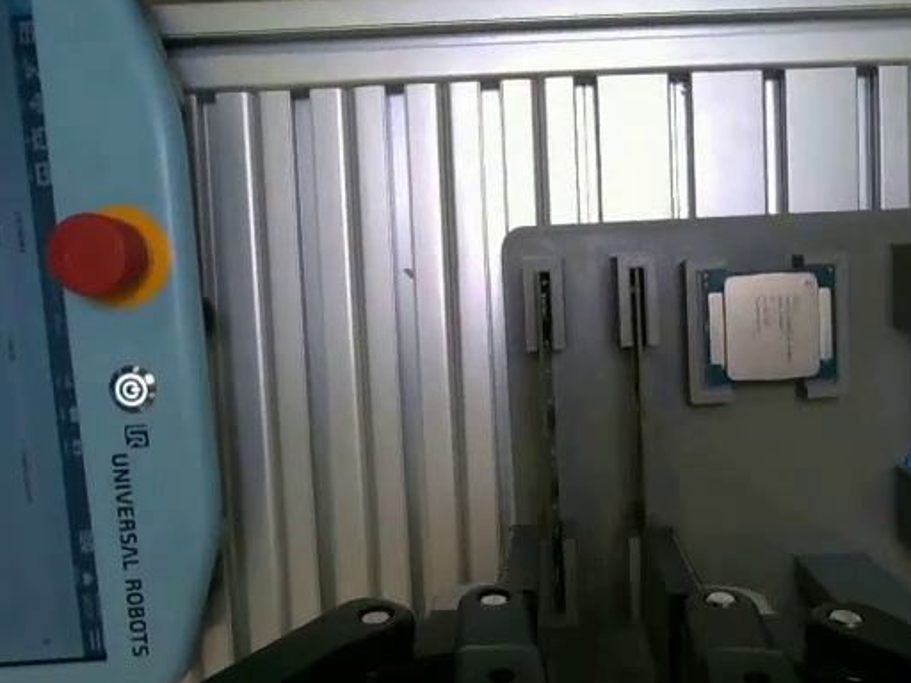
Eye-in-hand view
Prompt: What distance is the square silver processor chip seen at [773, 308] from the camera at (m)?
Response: 0.275 m

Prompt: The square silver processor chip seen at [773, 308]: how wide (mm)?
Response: 38 mm

